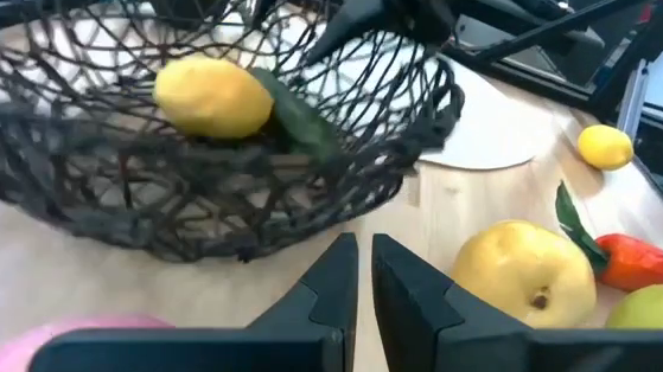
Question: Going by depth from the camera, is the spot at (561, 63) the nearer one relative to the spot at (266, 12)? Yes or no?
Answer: no

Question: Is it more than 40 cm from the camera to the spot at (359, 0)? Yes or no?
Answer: no

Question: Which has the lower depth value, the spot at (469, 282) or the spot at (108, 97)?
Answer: the spot at (469, 282)

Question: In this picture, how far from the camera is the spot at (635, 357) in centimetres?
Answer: 3.5 cm

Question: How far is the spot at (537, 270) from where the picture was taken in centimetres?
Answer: 20.8 cm

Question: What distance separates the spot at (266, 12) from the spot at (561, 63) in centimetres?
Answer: 58.5 cm

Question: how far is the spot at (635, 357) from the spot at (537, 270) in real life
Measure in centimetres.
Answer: 19.5 cm

